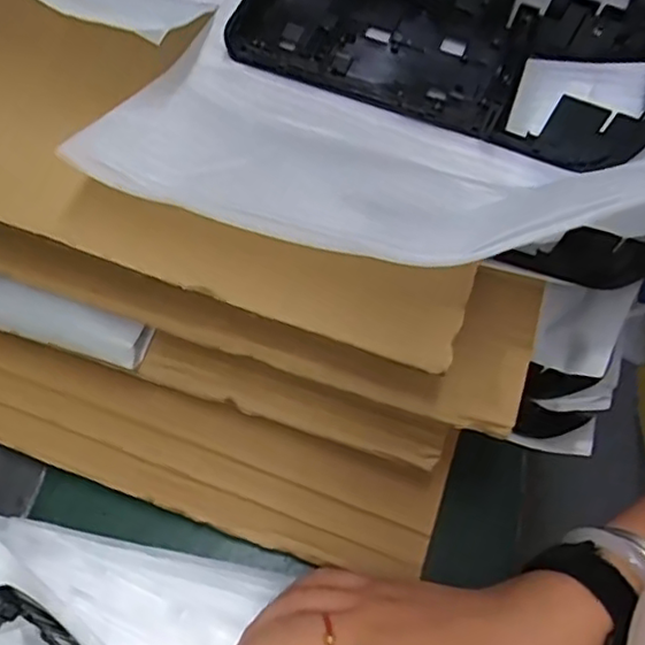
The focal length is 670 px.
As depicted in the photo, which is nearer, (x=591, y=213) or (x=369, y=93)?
(x=591, y=213)

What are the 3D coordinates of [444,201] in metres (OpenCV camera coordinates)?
(0.054, -0.053, 0.306)

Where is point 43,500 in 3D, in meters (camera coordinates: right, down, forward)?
(-0.152, 0.097, 0.352)

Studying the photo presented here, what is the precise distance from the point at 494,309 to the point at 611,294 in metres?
0.055

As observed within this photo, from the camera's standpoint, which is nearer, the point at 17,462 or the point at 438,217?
the point at 438,217

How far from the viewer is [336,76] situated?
13.79 inches

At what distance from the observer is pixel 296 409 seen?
35.4 cm

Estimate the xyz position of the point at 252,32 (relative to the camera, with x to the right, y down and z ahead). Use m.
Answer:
(-0.037, -0.150, 0.353)

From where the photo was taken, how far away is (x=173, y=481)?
1.160ft

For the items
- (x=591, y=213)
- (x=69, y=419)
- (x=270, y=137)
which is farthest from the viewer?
(x=69, y=419)

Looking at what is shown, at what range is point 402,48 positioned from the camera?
0.362m

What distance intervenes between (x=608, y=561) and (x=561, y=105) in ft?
0.713

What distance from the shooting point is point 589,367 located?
324 millimetres

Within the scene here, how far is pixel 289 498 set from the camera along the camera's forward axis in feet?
1.172

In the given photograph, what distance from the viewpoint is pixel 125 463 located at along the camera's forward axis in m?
0.356

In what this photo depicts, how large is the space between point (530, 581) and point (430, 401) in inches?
3.98

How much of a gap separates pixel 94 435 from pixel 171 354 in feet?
0.210

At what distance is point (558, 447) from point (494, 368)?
0.086 metres

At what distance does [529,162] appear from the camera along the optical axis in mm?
341

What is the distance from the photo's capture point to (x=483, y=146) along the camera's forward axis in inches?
13.51

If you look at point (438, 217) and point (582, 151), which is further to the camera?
point (582, 151)

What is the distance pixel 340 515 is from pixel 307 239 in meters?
0.166

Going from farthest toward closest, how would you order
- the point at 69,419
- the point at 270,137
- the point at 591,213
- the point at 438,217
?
the point at 69,419
the point at 270,137
the point at 438,217
the point at 591,213
